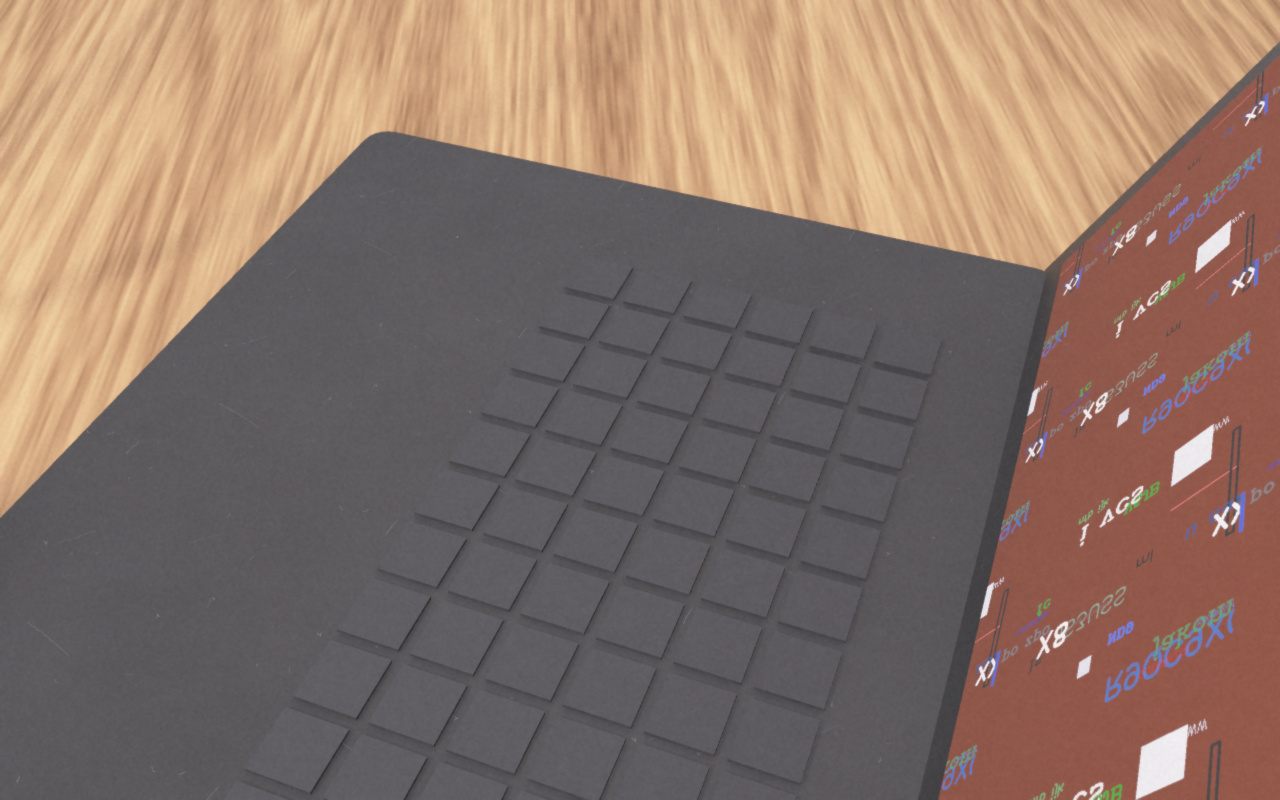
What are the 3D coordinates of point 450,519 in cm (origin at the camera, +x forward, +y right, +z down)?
(31.9, -4.7, 3.0)

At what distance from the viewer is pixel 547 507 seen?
0.322m

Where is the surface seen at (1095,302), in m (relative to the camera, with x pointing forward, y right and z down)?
(0.334, 0.119, -0.026)

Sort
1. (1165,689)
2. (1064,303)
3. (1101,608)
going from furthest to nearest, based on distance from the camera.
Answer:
1. (1064,303)
2. (1101,608)
3. (1165,689)

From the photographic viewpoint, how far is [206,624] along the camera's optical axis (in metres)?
0.298

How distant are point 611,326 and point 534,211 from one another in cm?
6.4

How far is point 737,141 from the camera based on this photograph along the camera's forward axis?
463 mm

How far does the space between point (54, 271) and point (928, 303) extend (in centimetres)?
27.7

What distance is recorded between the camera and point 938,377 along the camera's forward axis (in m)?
0.356

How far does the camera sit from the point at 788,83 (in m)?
0.492

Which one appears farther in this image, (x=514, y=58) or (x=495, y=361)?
(x=514, y=58)

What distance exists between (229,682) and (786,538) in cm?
13.4

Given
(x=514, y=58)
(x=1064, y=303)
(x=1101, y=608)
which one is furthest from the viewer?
(x=514, y=58)

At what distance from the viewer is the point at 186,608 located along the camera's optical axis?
0.302 metres

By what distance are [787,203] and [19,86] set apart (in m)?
0.302

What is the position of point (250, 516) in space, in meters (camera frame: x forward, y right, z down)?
(0.322, -0.098, 0.029)

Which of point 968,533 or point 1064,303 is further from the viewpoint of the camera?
point 1064,303

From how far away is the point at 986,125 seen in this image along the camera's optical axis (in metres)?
0.469

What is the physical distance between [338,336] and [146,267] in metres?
0.088

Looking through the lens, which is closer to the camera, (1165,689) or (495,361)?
(1165,689)

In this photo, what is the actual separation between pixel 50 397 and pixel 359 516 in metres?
0.116

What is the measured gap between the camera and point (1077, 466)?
0.938ft

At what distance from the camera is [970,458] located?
0.334 m
